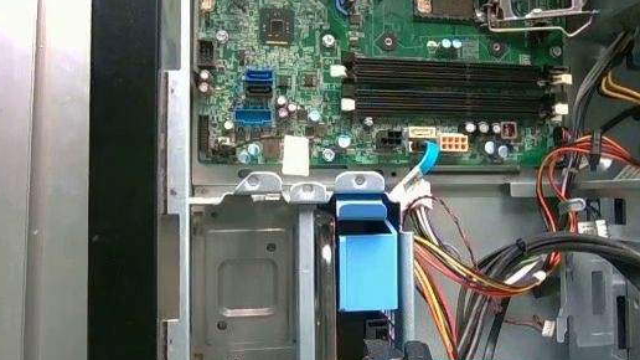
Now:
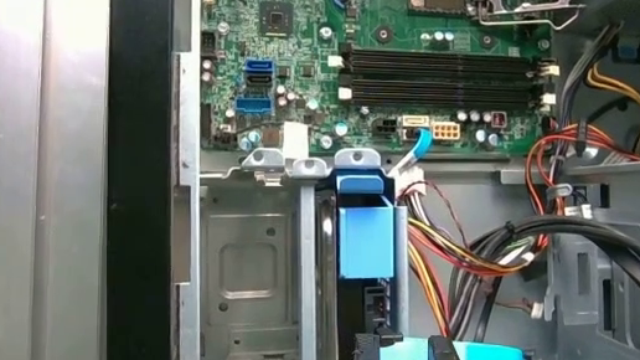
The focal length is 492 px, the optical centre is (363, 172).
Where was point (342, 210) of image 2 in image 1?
[343, 238]
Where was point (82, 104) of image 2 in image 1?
[75, 116]
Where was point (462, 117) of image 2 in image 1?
[470, 128]
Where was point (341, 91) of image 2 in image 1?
[344, 102]
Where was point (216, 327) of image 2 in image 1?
[214, 346]
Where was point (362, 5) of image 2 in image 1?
[366, 11]
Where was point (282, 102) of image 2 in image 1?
[282, 113]
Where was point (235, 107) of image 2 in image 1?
[233, 118]
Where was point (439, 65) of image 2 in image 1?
[447, 73]
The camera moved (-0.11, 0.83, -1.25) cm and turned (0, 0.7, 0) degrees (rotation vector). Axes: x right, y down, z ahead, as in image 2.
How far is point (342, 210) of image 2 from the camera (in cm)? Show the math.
In image 1: (343, 238)
Lens distortion: small
With the camera's turn undone = (343, 238) rotated by (0, -0.7, 0) degrees = (337, 238)
Shift in y = 238 - 210 = 28 px
Pixels from centre = 238 - 172 = 66 px
Depth = (focal length · move down - pixels from centre · move ahead) / shift = (492 · 0.83 - 66 · (-1.25)) / 28 = (408.36 - (-82.5)) / 28 = 490.86 / 28 = 17.5 cm
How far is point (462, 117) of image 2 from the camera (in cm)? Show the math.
In image 1: (470, 128)
Lens distortion: small
With the camera's turn undone = (470, 128) rotated by (0, -0.7, 0) degrees = (464, 128)
Shift in y = 128 - 117 = 11 px
Pixels from centre = 128 - 172 = -44 px
Depth = (focal length · move down - pixels from centre · move ahead) / shift = (492 · 0.83 - (-44) · (-1.25)) / 11 = (408.36 - 55) / 11 = 353.36 / 11 = 32.1 cm
